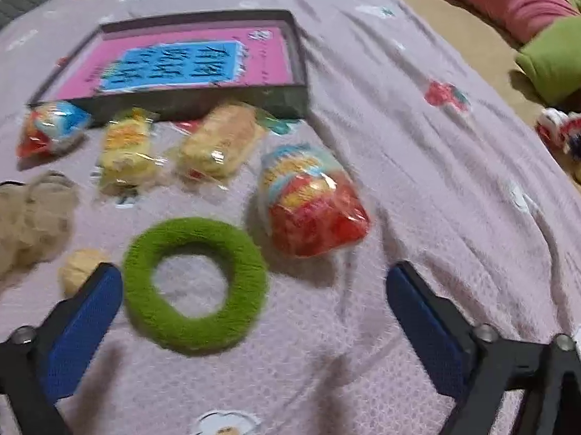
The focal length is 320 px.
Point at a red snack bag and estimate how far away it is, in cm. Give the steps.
Location: (312, 201)
Endpoints: (261, 218), (351, 180)
Span in pixels = sqrt((351 - 261)^2 + (218 - 180)^2) = 98 px
True span: about 5.3 cm
Distance from the camera = focal length * true span / span in pixels = 320 * 5.3 / 98 = 17.3 cm
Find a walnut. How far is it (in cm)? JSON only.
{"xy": [80, 267], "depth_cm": 15.3}
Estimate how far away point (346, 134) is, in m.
0.267
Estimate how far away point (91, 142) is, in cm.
28.6
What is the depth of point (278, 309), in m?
0.161
